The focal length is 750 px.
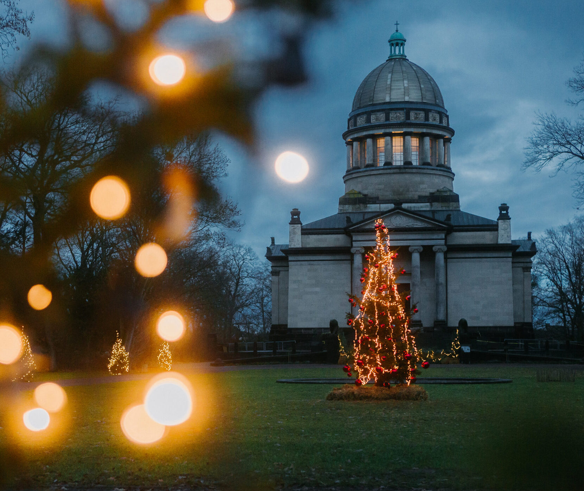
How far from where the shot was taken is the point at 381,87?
2553 inches

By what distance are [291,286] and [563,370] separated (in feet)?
114

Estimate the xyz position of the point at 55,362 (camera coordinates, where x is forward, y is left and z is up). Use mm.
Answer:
(3277, 1024, -509)

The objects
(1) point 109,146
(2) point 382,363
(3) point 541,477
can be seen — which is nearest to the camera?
(3) point 541,477

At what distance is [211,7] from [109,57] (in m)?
0.17

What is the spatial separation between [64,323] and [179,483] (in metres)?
5.92

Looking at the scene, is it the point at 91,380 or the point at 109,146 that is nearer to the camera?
the point at 109,146

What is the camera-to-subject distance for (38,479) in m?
1.56

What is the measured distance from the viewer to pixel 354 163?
65918mm

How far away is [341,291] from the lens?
56.8 m

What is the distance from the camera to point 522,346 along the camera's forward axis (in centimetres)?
4864

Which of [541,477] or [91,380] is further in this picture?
[91,380]

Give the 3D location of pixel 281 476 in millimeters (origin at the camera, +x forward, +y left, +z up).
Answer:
(4083, 58, -1259)

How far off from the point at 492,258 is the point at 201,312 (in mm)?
22318

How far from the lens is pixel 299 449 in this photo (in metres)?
10.3

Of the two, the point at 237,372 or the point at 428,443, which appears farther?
the point at 237,372

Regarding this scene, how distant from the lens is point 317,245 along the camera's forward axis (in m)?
58.2

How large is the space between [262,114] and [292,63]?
0.33 ft

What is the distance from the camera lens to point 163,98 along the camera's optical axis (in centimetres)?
116

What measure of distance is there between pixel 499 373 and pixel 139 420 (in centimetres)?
1835

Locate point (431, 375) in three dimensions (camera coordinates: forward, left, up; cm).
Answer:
(2863, -535, -501)

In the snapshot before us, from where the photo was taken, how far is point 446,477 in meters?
7.36

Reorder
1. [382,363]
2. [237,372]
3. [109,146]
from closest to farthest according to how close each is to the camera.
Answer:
[109,146]
[382,363]
[237,372]
